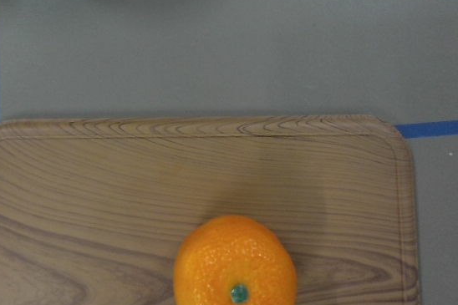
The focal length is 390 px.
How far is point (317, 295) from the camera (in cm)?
24.7
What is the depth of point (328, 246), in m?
0.251
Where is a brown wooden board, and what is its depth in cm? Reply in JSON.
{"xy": [85, 207], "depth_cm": 25.9}
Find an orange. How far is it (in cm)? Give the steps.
Pixel: (234, 270)
Opposite edges: (174, 269), (294, 269)
Size in the image = 294 - 174 = 120 px
Actual size ~ 6.6 cm
Depth = focal length * actual size / size in the image = 390 * 6.6 / 120 = 21.4 cm
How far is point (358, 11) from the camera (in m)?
0.283
